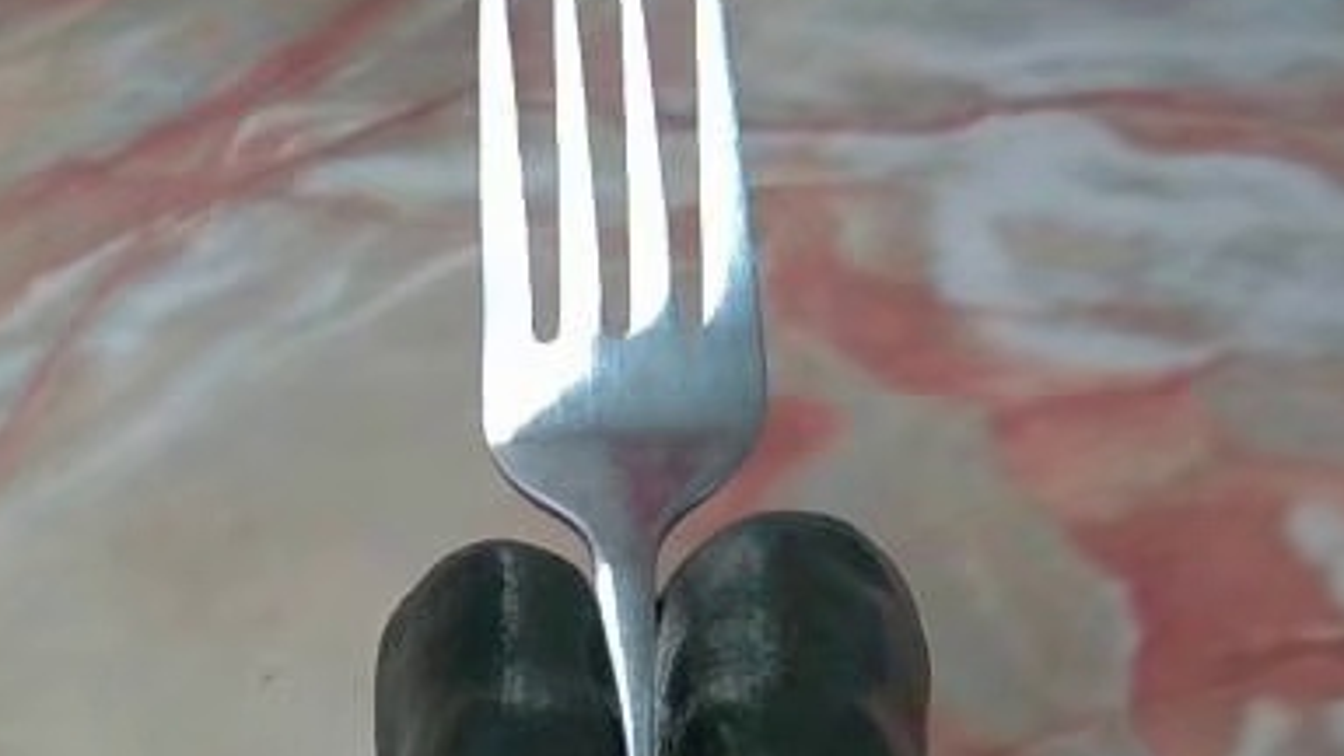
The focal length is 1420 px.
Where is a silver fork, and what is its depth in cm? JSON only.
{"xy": [614, 432], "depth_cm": 11.4}
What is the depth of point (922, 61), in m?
0.33
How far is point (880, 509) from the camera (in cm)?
22.0
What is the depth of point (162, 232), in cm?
32.5
